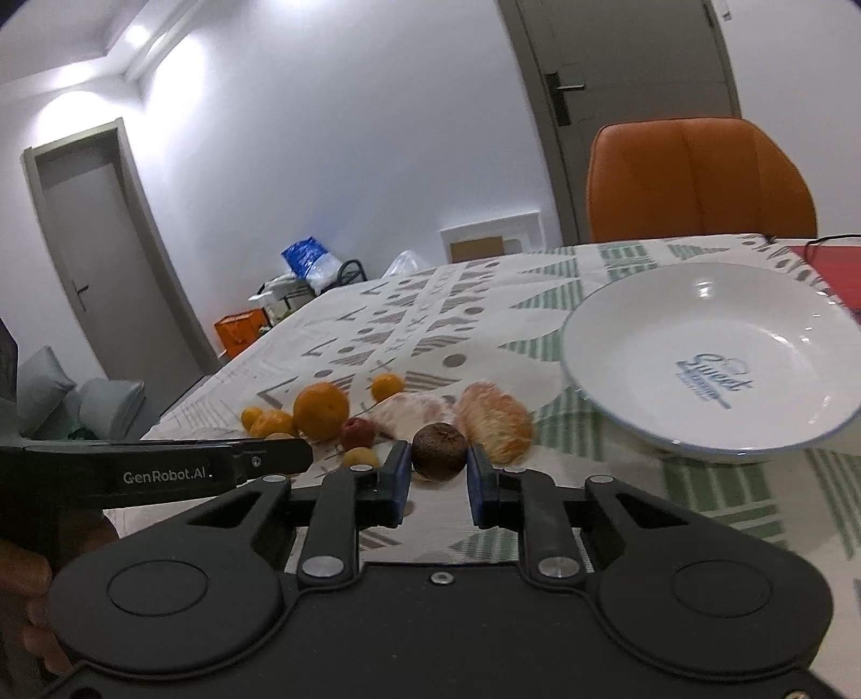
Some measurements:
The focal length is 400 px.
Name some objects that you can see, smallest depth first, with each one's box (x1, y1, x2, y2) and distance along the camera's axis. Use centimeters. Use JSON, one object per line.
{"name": "white plate", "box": [562, 263, 861, 460], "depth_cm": 22.6}
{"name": "small yellow fruit", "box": [342, 447, 380, 468], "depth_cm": 22.9}
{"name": "orange fruit", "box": [249, 410, 298, 438], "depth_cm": 26.9}
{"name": "orange fruit", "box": [293, 382, 350, 440], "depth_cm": 27.2}
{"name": "orange fruit", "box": [370, 373, 405, 402], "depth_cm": 29.4}
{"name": "small yellow fruit", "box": [241, 406, 264, 431], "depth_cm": 31.5}
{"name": "brown leather chair", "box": [587, 118, 817, 242], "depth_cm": 60.5}
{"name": "gray door", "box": [516, 0, 738, 241], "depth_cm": 117.3}
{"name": "gray cushion", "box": [79, 378, 145, 440], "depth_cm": 118.1}
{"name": "blue plastic bag", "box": [282, 237, 342, 293], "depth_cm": 191.7}
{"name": "orange box", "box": [214, 308, 270, 359], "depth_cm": 238.4}

